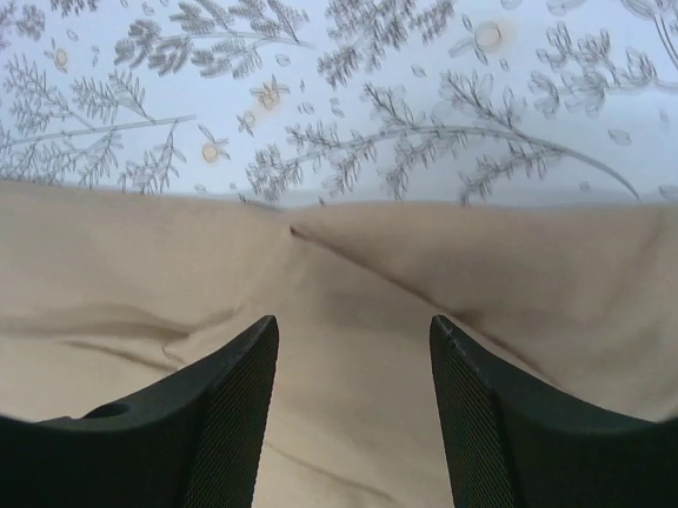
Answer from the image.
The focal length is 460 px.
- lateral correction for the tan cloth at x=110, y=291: left
